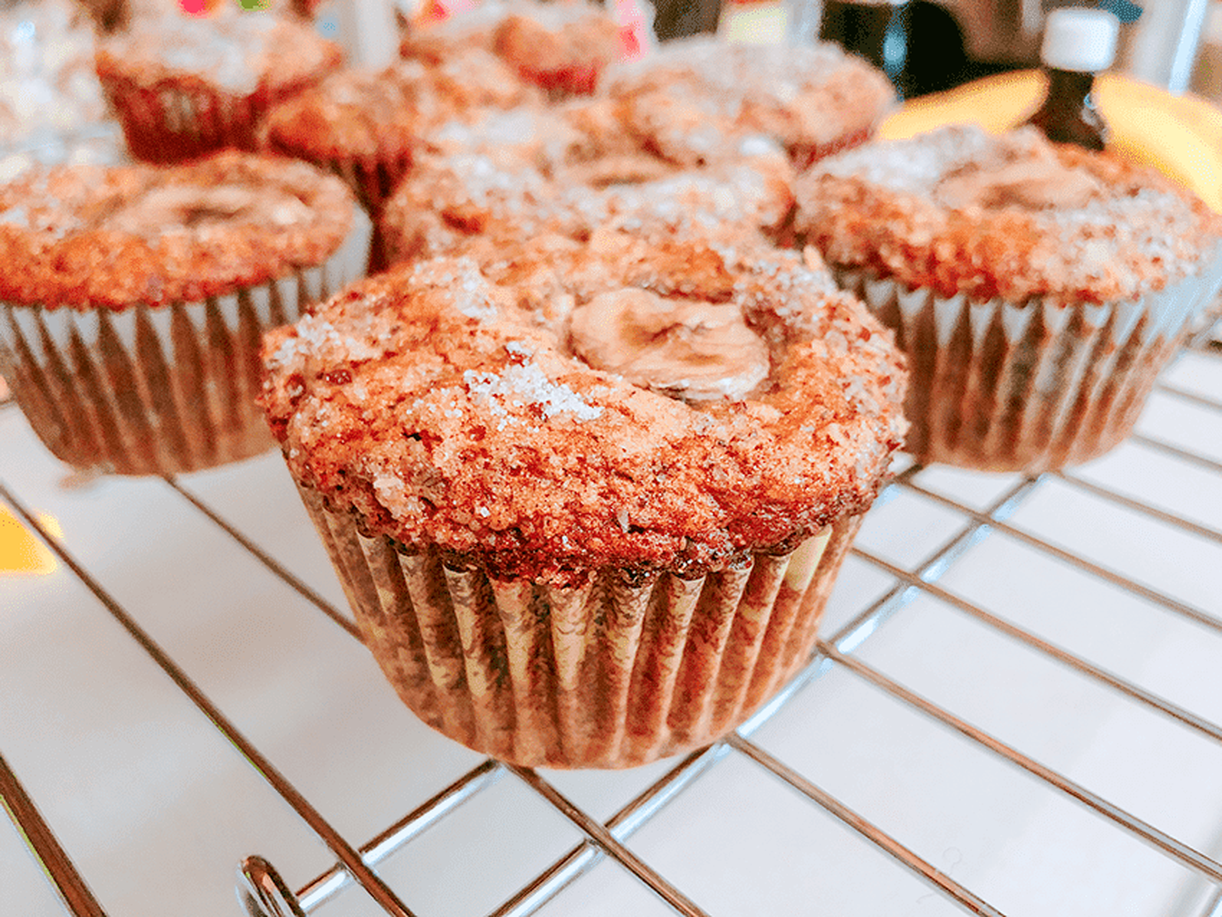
**At what distance from the camera does the muffin at (587, 480) appear?
(A) 14.1 centimetres
(B) 8.8 centimetres**
(A)

**Quick one: depth of the white paper cupcake wrapper at (581, 648)?
(A) 15.3 centimetres
(B) 44.5 centimetres
(C) 75.9 centimetres
(D) 26.1 centimetres**
(A)

**Check whether the distance from the camera to point (630, 331) is below 7 centimetres.
(A) No
(B) Yes**
(A)

